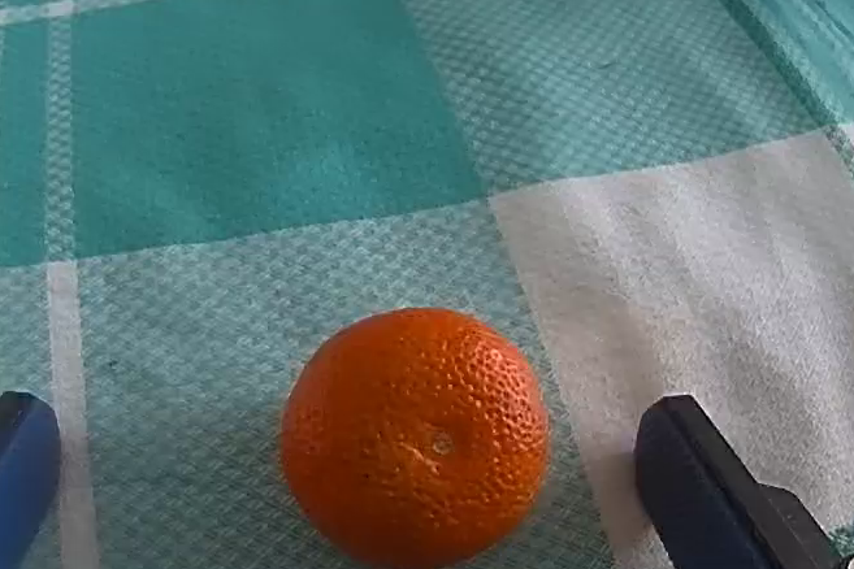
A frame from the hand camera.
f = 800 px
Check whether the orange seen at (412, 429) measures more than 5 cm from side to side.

Nope.

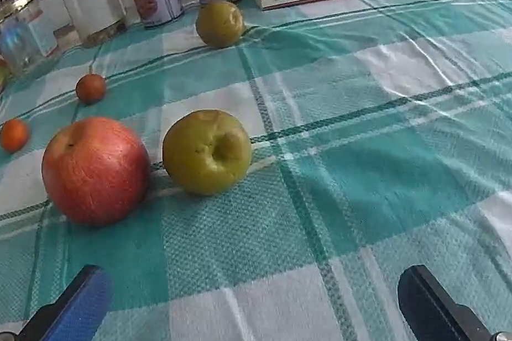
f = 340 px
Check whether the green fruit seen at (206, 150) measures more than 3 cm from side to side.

Yep.

